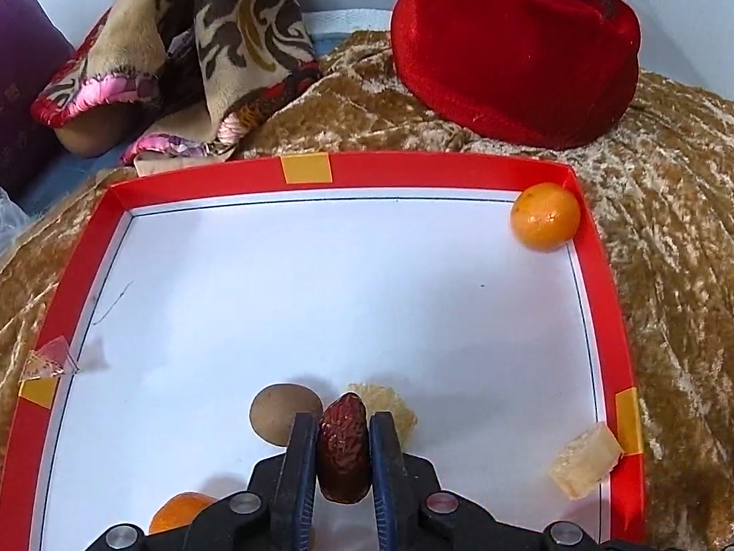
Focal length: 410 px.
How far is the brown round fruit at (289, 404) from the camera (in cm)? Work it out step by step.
True span: about 2.6 cm
Opposite edges: (255, 433), (309, 388)
Apparent span = sqrt((309 - 255)^2 + (433 - 388)^2) = 70 px
Distance = focal length * true span / apparent span = 410 * 2.6 / 70 = 15.2 cm
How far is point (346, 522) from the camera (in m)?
0.136
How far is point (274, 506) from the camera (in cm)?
7.8
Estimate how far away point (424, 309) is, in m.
0.172
